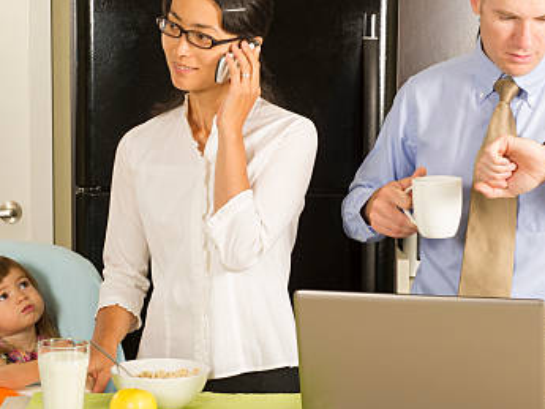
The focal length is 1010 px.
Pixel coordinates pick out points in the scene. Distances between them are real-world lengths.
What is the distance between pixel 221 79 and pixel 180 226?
0.34m

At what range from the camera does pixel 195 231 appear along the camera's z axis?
2178mm

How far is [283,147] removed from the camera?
224 centimetres

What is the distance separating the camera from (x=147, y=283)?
7.52ft

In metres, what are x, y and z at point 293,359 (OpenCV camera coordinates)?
(0.04, 0.33, 2.16)

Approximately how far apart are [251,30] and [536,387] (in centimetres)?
129

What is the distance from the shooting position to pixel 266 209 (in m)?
2.10

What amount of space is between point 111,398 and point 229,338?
0.58 meters

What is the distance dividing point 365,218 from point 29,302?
84 centimetres

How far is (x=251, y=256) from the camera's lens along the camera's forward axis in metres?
2.09

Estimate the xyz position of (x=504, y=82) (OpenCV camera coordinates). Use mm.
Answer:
(457, -240, 2007)

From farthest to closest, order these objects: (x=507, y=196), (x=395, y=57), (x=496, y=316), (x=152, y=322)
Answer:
(x=395, y=57) > (x=152, y=322) > (x=507, y=196) > (x=496, y=316)

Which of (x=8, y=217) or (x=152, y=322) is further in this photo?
(x=8, y=217)

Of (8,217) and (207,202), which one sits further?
(8,217)

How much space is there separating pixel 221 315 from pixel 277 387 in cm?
19

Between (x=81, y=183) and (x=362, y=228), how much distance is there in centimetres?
89

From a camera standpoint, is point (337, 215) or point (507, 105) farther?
point (337, 215)

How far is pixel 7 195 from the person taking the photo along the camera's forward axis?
3.00m

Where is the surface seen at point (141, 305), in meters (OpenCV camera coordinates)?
(-0.30, 0.23, 2.31)

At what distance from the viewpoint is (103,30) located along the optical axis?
255 cm

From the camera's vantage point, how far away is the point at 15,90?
2968 mm

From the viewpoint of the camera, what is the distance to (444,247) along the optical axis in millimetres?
2004

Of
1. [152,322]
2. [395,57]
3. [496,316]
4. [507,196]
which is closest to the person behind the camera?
[496,316]
